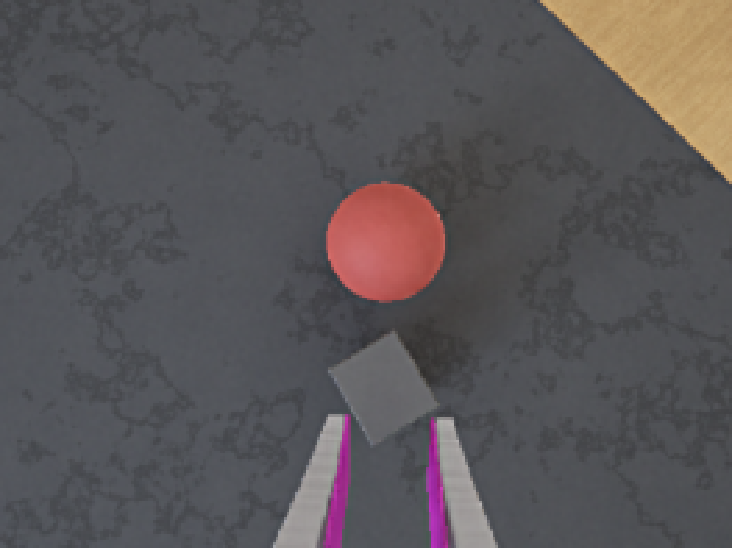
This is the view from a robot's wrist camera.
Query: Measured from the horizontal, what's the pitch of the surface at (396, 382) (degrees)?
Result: 0
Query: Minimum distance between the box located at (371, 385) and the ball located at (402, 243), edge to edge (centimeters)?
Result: 1.6
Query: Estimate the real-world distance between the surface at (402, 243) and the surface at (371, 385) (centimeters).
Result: 6.3
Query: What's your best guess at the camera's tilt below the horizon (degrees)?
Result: 80
